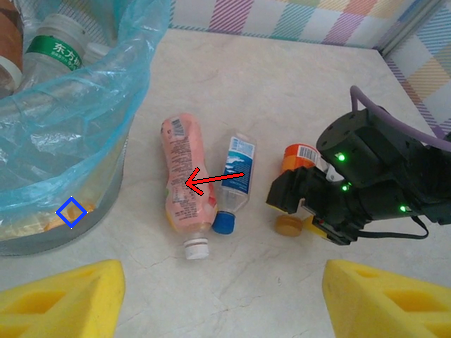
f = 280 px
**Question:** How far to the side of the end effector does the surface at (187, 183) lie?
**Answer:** Left 4.5 cm.

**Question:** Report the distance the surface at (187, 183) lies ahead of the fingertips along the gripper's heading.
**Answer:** 24.7 cm.

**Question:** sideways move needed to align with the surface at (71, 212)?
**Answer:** Left 8.5 cm.

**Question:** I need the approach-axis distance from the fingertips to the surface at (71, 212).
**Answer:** 6.1 cm.

